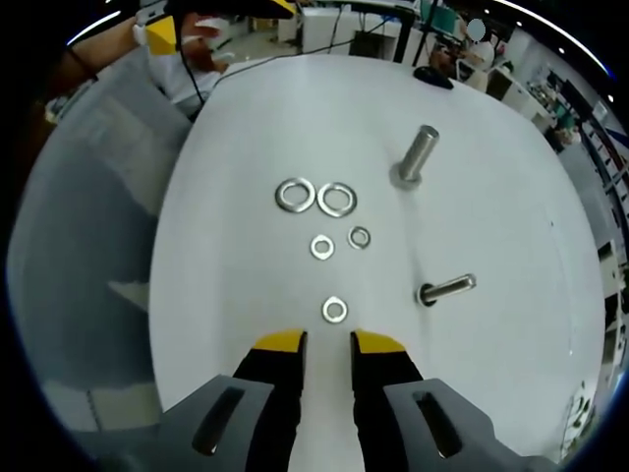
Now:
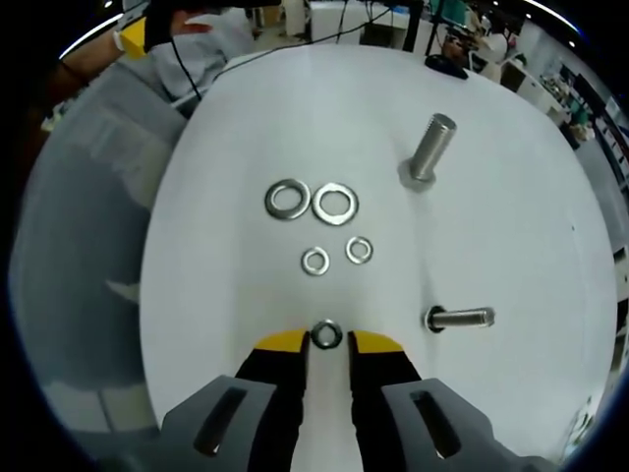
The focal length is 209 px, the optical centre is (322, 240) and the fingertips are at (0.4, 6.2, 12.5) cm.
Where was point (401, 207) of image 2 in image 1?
[392, 205]
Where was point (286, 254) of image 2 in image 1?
[295, 241]
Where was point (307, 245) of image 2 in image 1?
[313, 234]
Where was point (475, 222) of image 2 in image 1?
[457, 216]
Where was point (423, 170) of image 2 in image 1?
[410, 172]
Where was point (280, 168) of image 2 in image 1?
[283, 168]
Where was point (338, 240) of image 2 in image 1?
[340, 229]
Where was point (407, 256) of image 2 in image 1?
[399, 243]
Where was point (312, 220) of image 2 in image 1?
[317, 213]
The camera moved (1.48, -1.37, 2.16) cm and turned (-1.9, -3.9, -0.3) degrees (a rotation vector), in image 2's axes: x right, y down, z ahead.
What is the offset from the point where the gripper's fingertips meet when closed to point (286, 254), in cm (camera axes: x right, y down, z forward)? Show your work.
Same point in image 1: (295, 241)
Lens distortion: small
With the camera's turn undone = (295, 241) rotated by (1.9, 3.9, 0.3) degrees = (309, 234)
Disparity in x = 309 - 286 = 23 px
Pixels from centre = 309 - 322 = -13 px
Depth = (focal length * move right - pixels from centre * move ahead) / disparity = (209 * 1.48 - (-13) * 2.16) / 23 = (309.32 - (-28.08)) / 23 = 337.4 / 23 = 14.7 cm
Right of the camera = (x - centre x) * depth / focal length = (286 - 322) * 14.7 / 209 = -2.5 cm
Down from the camera = (y - centre y) * depth / focal length = (254 - 240) * 14.7 / 209 = 1.0 cm
Offset = (right, down, depth) - fingertips = (-2.5, 1.0, 14.7) - (0.4, 6.2, 12.5) = (-2.9, -5.2, 2.2) cm
Between the fingers? no
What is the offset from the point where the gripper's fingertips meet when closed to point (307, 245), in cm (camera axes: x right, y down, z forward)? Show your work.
Same point in image 1: (313, 234)
Lens distortion: small
With the camera's turn undone = (313, 234) rotated by (1.9, 3.9, 0.3) degrees = (327, 227)
Disparity in x = 327 - 307 = 20 px
Pixels from centre = 327 - 322 = 5 px
Depth = (focal length * move right - pixels from centre * move ahead) / disparity = (209 * 1.48 - 5 * 2.16) / 20 = (309.32 - 10.8) / 20 = 298.52 / 20 = 14.9 cm
Right of the camera = (x - centre x) * depth / focal length = (307 - 322) * 14.9 / 209 = -1.1 cm
Down from the camera = (y - centre y) * depth / focal length = (245 - 240) * 14.9 / 209 = 0.4 cm
Offset = (right, down, depth) - fingertips = (-1.1, 0.4, 14.9) - (0.4, 6.2, 12.5) = (-1.5, -5.8, 2.4) cm
Between the fingers? no
